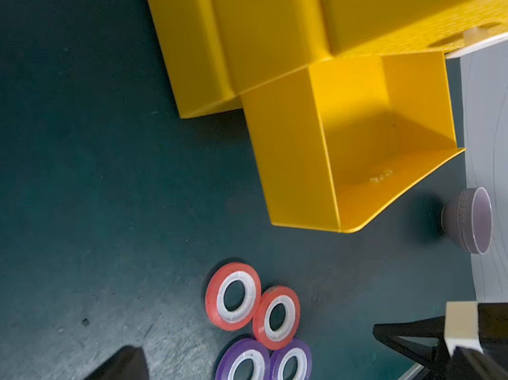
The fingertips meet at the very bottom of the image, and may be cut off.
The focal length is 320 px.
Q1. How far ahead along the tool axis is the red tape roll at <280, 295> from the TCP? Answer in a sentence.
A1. In the gripper's forward direction, the gap from the tips to the red tape roll at <280, 295> measures 16.1 centimeters.

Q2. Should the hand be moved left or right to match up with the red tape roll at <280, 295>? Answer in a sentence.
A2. With respect to the fingers, the red tape roll at <280, 295> is located on the left.

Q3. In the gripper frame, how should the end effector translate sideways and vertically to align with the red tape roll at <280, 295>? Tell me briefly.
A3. Move the gripper 1.8 centimeters left and 13.2 centimeters down.

